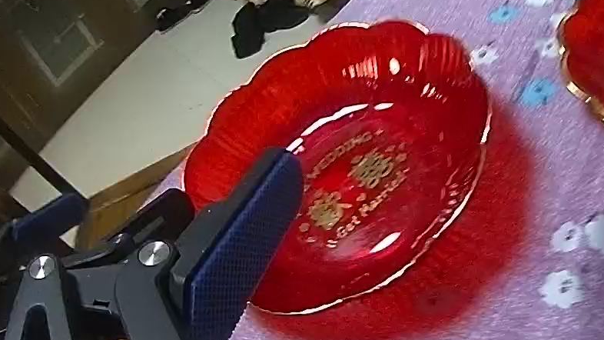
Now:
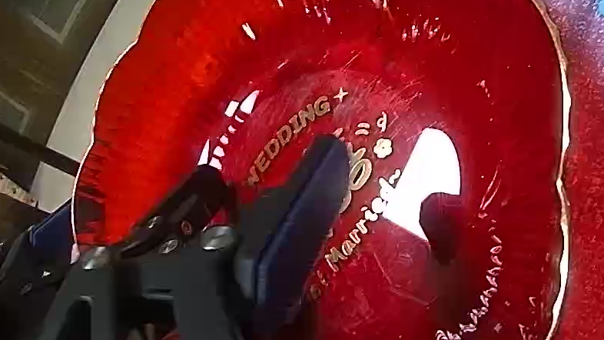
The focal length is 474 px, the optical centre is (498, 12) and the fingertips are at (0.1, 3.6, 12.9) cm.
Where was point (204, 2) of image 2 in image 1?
[298, 69]
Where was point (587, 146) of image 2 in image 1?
[503, 161]
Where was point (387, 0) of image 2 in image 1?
[414, 84]
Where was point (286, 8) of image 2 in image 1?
[350, 81]
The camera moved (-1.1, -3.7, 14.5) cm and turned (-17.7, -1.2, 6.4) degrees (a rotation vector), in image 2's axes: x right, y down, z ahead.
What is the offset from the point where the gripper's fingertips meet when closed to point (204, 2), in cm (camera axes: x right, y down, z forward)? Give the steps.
Same point in image 1: (298, 69)
Lens distortion: too large to triangulate
Depth by eye ~ 17.2 cm
Right of the camera ~ -12.4 cm
Down from the camera ~ -0.4 cm
From the fingertips = (right, down, depth) - fingertips = (-12.4, -0.4, 17.2) - (0.1, 3.6, 12.9) = (-12.5, -4.0, 4.3) cm
Between the fingers? no
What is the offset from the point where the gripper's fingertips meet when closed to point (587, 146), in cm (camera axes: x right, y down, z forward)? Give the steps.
Same point in image 1: (503, 161)
Lens distortion: small
With the camera's turn undone = (503, 161) rotated by (17.7, 1.2, -6.4) degrees = (520, 8)
Disparity in y = 8 - 146 = -138 px
Pixels from centre = 8 - 12 = -4 px
Depth = (focal length * move down - pixels from centre * move ahead) / disparity = (474 * (-3.7) - (-4) * 14.5) / (-138) = (-1753.8 - (-58)) / (-138) = -1695.8 / (-138) = 12.3 cm
Right of the camera ~ 2.4 cm
Down from the camera ~ 3.6 cm
From the fingertips = (right, down, depth) - fingertips = (2.4, 3.6, 12.3) - (0.1, 3.6, 12.9) = (2.3, 0.0, -0.6) cm
Between the fingers? maybe
